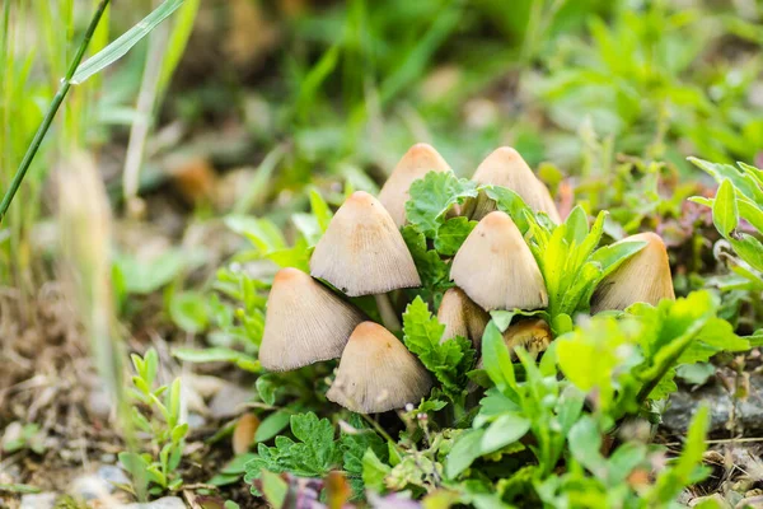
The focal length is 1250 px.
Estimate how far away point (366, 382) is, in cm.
32.1
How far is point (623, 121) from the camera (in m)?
0.48
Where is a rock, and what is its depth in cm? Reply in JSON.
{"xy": [99, 484], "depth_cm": 36.2}
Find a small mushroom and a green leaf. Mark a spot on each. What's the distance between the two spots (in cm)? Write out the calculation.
Small mushroom: pixel (365, 253), depth ≈ 32.9 cm
Green leaf: pixel (435, 350), depth ≈ 32.3 cm
Gap in the image plane ≈ 3.1 cm
Depth gap = 32.9 - 32.3 = 0.6 cm
Distance = √(gap in the image plane² + depth gap²) = √(3.1² + 0.6²) = 3.2 cm
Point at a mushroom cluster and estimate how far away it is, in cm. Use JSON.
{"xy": [393, 266], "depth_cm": 33.0}
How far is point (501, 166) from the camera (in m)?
0.35
